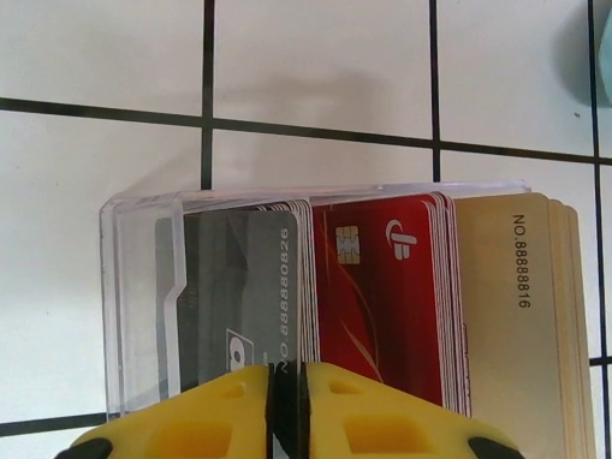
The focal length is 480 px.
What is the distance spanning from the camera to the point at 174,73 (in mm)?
163

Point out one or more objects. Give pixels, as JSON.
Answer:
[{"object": "clear plastic box", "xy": [140, 307]}]

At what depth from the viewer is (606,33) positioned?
0.238m

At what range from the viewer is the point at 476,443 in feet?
0.209

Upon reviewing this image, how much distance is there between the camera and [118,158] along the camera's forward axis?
15.4cm

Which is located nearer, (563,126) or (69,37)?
(69,37)

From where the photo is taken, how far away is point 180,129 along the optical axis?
0.163 meters

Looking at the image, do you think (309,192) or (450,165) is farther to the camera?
(450,165)

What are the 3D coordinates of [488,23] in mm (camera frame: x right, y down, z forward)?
(85, -96, 222)

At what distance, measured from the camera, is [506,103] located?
0.225 meters

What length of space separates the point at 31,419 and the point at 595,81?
11.46 inches

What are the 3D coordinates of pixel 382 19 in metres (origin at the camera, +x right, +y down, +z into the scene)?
(0.032, -0.088, 0.198)

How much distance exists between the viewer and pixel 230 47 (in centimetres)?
17.1

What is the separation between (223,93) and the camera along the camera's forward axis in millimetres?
169

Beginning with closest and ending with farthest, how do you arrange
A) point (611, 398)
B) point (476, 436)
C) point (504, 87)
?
point (476, 436) → point (504, 87) → point (611, 398)

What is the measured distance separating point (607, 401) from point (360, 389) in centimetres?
22.5

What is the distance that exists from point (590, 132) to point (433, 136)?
99mm

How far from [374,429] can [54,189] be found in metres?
0.124
